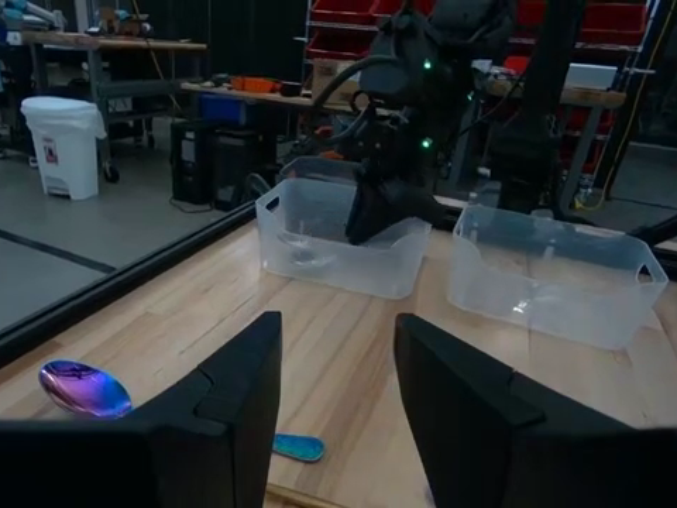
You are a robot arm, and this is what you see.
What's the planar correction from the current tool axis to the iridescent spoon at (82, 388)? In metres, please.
0.159 metres to the left / 0.131 metres down.
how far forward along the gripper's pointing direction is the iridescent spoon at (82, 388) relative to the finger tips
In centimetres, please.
15.9 centimetres.
